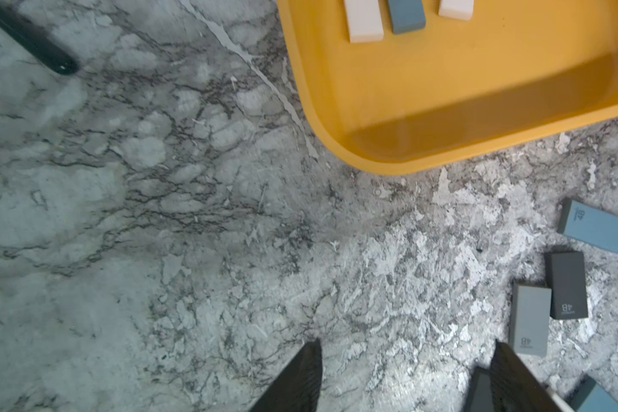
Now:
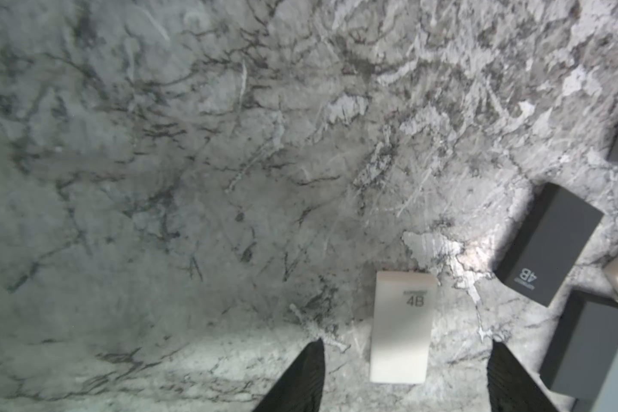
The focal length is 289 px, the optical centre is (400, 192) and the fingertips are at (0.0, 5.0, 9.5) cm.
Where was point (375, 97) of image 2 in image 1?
[370, 340]
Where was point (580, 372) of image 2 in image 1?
out of view
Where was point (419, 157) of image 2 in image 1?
[399, 367]
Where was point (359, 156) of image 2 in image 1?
[366, 374]
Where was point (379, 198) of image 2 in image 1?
[380, 396]
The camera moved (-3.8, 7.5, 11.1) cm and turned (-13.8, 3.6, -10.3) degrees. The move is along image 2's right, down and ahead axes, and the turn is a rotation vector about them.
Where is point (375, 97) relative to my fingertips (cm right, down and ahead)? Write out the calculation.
Same point in image 1: (370, 340)
Lens distortion: small, but non-square pixels can throw off triangulation
Depth by eye ≈ 11.0 cm
Right of the camera ≈ -1.0 cm
Down from the camera ≈ -3.4 cm
From the fingertips = (right, down, depth) - fingertips = (-1.0, -3.4, 11.0) - (0.0, 5.0, 9.5) = (-1.0, -8.4, 1.5) cm
Would the fingertips close on that exact spot? no
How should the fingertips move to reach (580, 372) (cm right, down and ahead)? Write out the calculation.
Same point in image 1: out of view, so can't triangulate
Depth by eye ≈ 13.0 cm
Right of the camera ≈ 8.1 cm
Down from the camera ≈ 7.6 cm
From the fingertips = (right, down, depth) - fingertips = (8.1, 7.6, 13.0) - (0.0, 5.0, 9.5) = (8.1, 2.6, 3.5) cm
Would the fingertips close on that exact spot? no
